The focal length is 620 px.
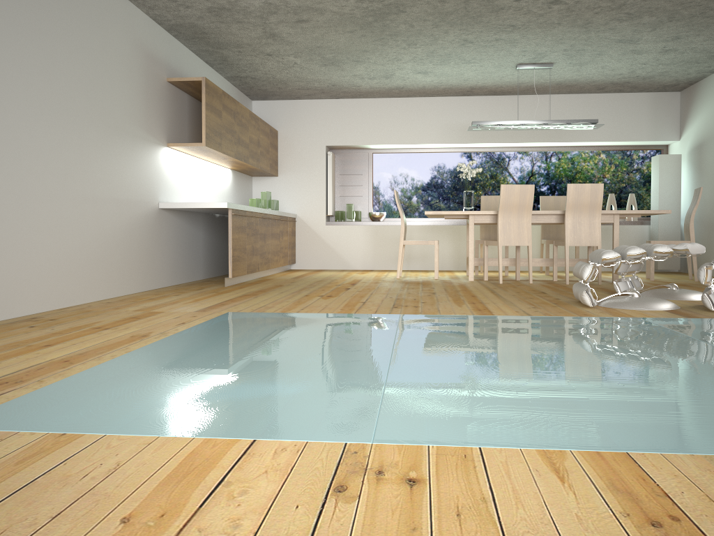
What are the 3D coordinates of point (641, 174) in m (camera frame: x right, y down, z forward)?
(4.09, -1.08, 8.89)

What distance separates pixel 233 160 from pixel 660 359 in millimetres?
5446

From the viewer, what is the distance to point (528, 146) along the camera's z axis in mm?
9011

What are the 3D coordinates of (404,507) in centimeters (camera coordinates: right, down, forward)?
(9, 47, 113)

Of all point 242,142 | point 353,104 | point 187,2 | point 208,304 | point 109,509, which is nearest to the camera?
point 109,509

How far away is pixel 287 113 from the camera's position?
894 cm

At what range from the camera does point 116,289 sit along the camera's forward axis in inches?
195

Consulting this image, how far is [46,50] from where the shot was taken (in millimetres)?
4012

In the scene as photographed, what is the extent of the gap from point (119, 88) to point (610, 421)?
4.59m

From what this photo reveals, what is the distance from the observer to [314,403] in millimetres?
1818

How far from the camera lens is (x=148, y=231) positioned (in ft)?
18.2

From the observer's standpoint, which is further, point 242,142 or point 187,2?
point 242,142

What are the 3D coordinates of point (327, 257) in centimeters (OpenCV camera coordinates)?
(-43, 11, 893)

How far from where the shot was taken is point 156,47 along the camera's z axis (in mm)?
5698

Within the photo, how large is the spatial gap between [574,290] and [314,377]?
2.95 m

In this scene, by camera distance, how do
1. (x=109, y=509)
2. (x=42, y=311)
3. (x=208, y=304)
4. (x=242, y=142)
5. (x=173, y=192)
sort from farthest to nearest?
(x=242, y=142) > (x=173, y=192) > (x=208, y=304) > (x=42, y=311) > (x=109, y=509)

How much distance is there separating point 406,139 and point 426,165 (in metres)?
0.61

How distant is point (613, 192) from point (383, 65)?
4.07 metres

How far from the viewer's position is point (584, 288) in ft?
14.0

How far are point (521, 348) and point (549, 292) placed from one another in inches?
113

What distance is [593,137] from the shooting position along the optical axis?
28.0 feet

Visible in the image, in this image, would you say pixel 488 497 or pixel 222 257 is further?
pixel 222 257
